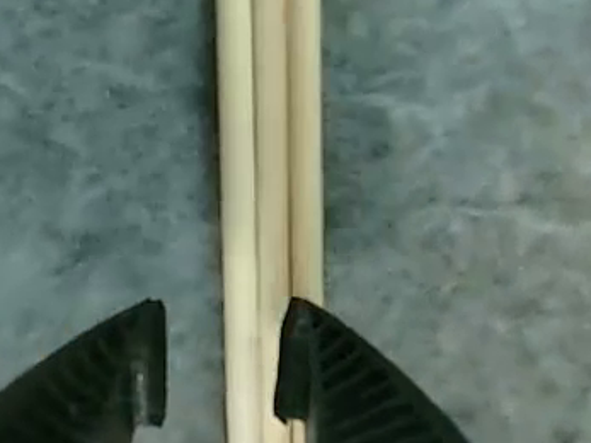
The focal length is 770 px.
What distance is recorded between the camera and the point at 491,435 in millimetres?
147

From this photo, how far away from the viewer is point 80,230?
126mm

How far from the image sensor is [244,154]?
0.127 metres

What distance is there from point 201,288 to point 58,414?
0.131 feet

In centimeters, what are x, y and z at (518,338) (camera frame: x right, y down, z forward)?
(4.0, 2.1, 14.5)

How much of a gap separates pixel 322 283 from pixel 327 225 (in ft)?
0.034

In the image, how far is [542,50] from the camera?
0.446 feet

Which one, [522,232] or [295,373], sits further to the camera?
[522,232]

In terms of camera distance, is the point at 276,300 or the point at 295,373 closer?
the point at 295,373

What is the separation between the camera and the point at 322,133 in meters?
0.131

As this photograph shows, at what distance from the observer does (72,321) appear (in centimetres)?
12.9

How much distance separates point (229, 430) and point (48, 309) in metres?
0.038

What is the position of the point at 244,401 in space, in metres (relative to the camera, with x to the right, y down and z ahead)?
(-0.009, 0.031, 0.135)

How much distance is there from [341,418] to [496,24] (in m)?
0.073

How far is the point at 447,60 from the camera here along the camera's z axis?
0.133 m

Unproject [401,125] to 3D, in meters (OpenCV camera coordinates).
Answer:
(0.018, -0.017, 0.134)

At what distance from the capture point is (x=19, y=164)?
0.122m

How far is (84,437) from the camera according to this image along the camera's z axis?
0.094m

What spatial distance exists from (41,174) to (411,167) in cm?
6.3

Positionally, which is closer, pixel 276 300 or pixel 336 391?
pixel 336 391

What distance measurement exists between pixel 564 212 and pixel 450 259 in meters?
0.022
